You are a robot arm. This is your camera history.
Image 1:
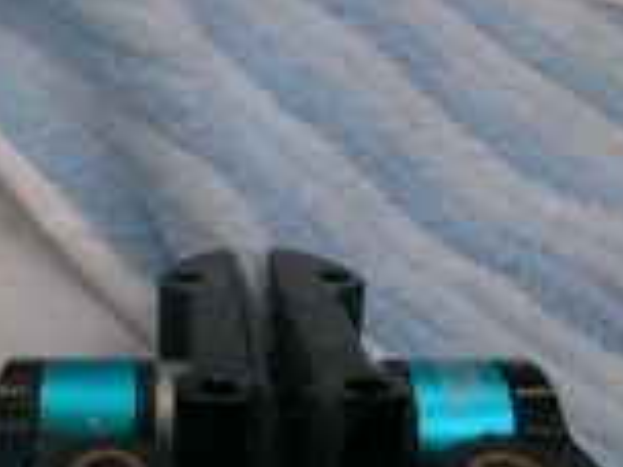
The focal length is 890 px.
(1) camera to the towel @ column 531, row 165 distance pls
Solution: around 14.7cm
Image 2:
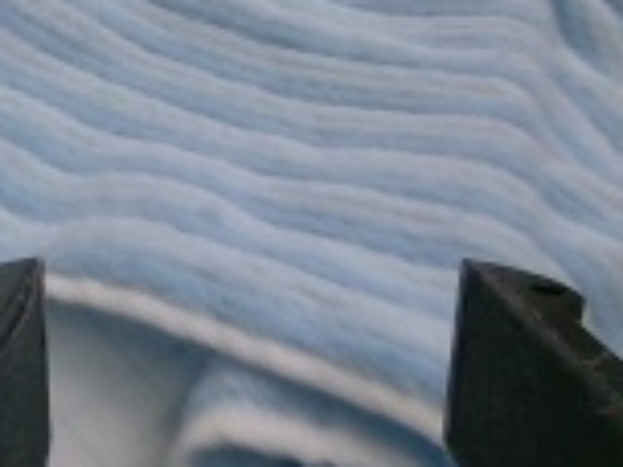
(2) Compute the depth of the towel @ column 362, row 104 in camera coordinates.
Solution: around 26.2cm
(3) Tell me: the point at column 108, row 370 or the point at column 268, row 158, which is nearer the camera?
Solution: the point at column 108, row 370
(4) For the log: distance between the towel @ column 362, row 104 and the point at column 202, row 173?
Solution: around 6.1cm
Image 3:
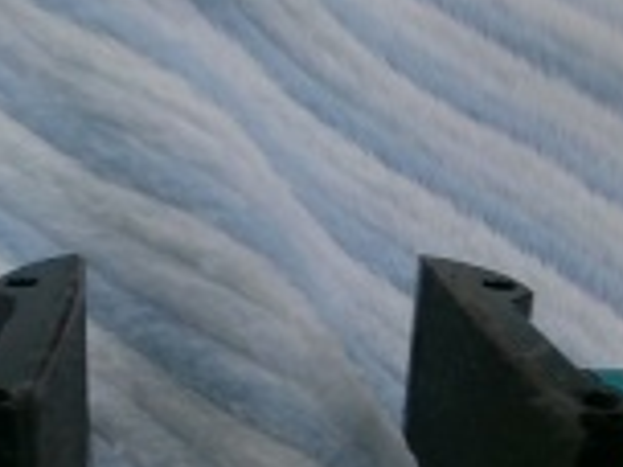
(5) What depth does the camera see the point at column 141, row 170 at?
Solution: around 11.4cm
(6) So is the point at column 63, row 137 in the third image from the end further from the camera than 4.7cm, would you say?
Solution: yep
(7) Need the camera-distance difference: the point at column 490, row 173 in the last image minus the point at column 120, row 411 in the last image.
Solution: around 4.4cm
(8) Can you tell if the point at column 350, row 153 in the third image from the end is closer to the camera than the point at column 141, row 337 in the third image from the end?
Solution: nope
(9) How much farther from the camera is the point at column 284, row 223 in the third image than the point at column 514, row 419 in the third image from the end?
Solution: 3.4cm
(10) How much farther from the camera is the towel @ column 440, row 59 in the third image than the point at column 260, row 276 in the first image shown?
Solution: 5.4cm
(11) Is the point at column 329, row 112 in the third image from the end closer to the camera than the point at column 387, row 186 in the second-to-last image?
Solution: yep
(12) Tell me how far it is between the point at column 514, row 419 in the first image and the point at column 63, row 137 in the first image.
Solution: around 6.9cm
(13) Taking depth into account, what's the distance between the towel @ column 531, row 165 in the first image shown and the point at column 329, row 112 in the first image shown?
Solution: around 3.2cm
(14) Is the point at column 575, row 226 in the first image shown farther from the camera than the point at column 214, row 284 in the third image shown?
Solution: yep
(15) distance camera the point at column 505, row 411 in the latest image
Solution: around 8.0cm
